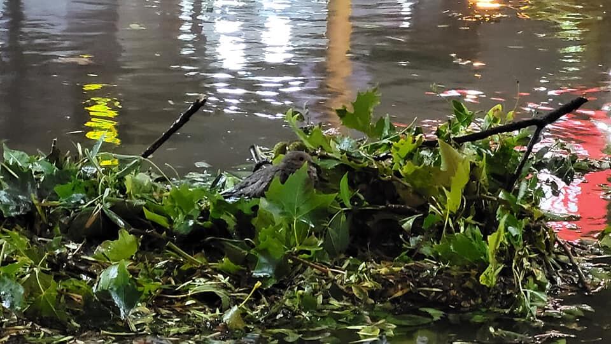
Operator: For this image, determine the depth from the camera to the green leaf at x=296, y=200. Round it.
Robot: 2.4 m.
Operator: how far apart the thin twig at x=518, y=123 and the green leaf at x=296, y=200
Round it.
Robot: 0.5 m.
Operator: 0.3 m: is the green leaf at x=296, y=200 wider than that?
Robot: No.
